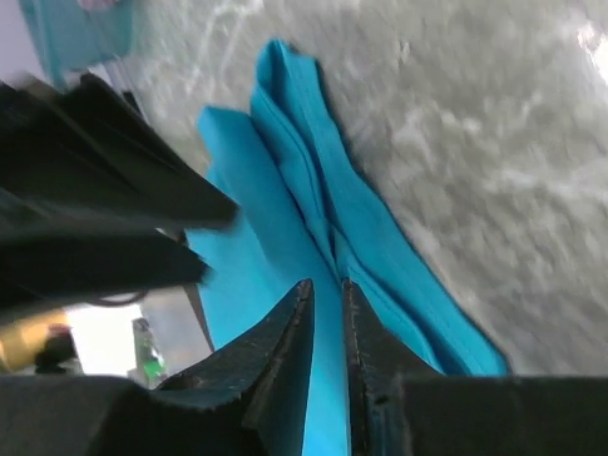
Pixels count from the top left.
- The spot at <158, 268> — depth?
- The spot at <158, 268> appears at a camera distance of 23.9 centimeters.
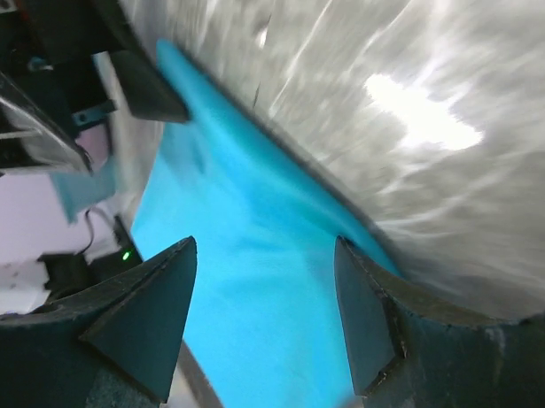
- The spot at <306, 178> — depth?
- The spot at <306, 178> appears at a camera distance of 16.3 centimeters.
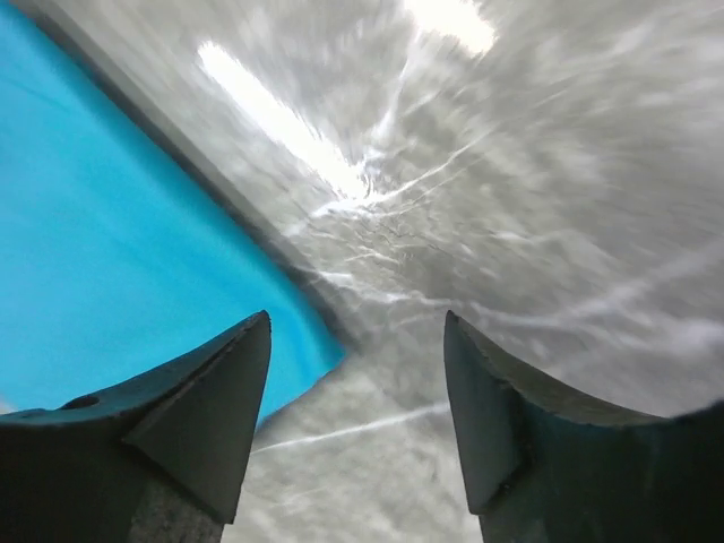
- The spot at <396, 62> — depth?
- The spot at <396, 62> appears at a camera distance of 16.6 centimeters.
